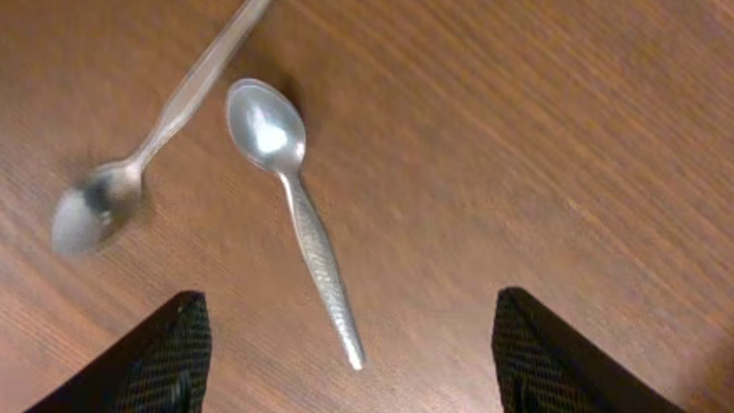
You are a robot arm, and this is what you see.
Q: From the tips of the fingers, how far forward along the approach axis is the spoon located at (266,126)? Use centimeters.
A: Approximately 12 cm.
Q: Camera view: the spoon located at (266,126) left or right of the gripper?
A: Left.
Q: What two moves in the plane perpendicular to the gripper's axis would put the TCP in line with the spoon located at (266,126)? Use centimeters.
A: 3 cm left, then 2 cm down.
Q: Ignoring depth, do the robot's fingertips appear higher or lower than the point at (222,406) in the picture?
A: Higher.
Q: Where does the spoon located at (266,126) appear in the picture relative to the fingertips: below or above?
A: Above.
